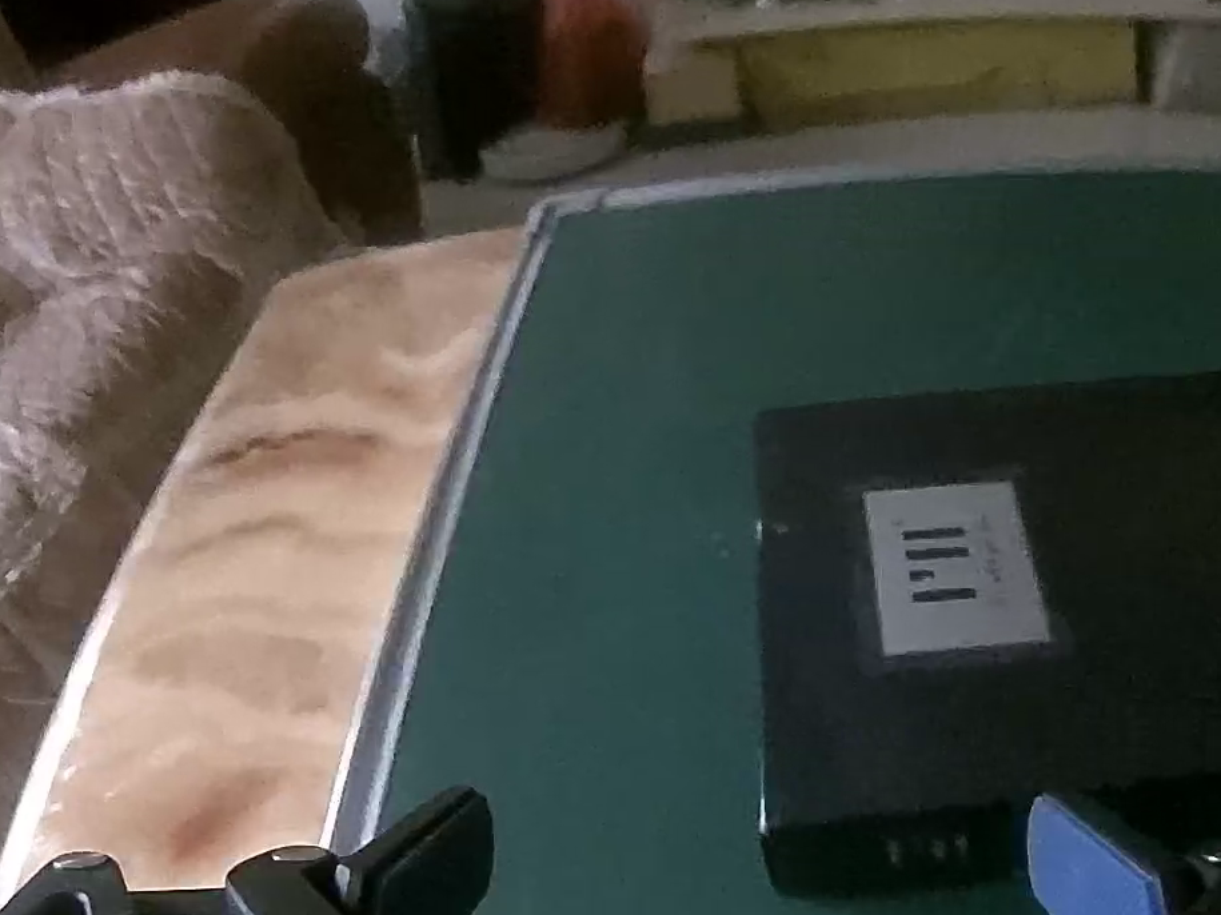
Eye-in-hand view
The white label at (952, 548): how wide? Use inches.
1.8 inches wide.
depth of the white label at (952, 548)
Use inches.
Approximately 11.4 inches.
